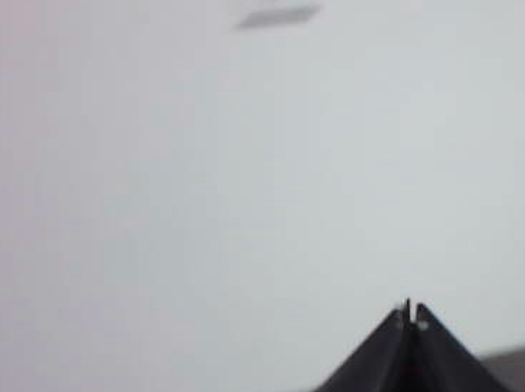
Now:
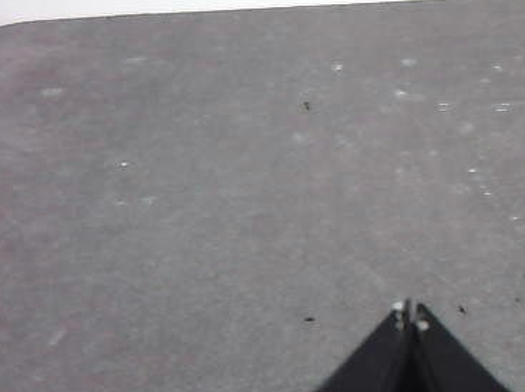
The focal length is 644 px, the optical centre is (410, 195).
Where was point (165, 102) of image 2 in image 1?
out of view
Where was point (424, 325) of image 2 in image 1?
on the gripper
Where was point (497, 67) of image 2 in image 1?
out of view
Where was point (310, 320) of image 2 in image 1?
out of view
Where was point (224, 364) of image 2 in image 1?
out of view
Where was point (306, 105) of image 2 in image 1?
out of view
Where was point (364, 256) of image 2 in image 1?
out of view
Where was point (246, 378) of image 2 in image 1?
out of view
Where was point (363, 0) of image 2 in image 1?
out of view
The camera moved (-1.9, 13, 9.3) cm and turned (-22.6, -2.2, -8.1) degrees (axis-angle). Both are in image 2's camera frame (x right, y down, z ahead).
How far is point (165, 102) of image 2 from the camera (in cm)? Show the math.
Match in image 1: out of view, so can't triangulate
Depth ≈ 51.3 cm
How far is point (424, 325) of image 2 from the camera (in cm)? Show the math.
Match in image 1: it moves with the camera, so can't triangulate
Depth ≈ 11.9 cm
